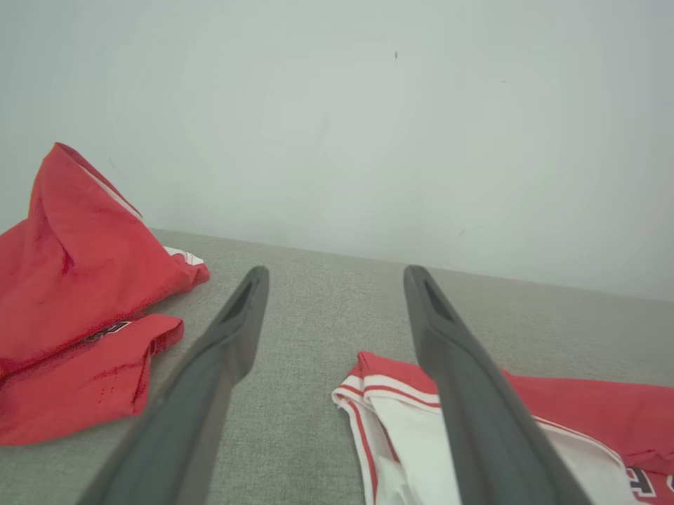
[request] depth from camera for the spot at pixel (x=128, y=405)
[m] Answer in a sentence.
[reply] It's roughly 0.173 m from the lens.
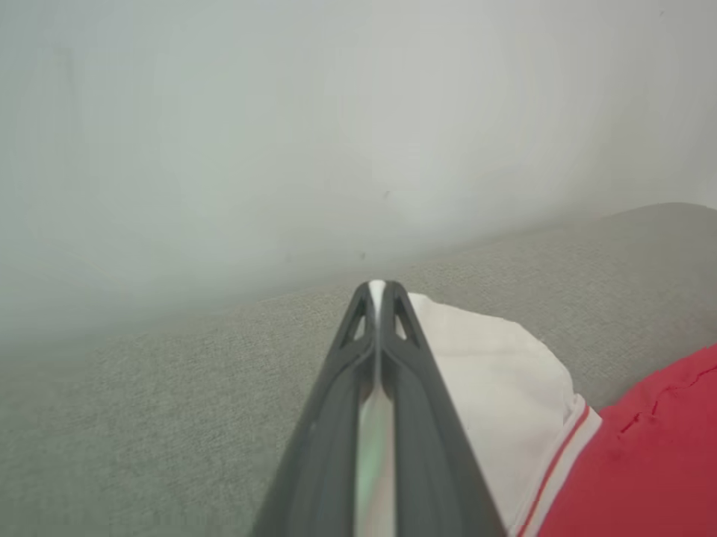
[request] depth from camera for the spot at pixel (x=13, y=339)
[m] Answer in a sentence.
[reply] It's roughly 0.344 m from the lens.
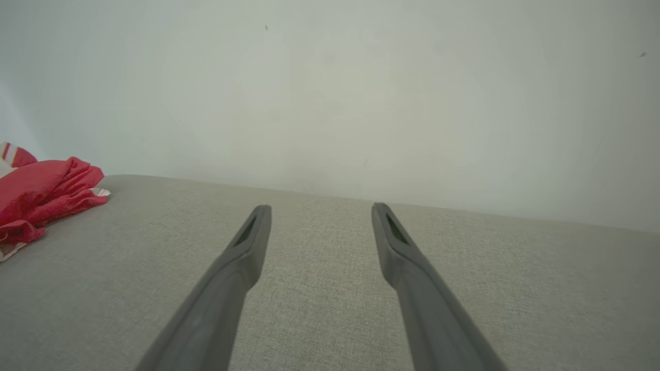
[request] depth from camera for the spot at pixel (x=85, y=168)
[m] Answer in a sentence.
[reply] It's roughly 0.395 m from the lens.
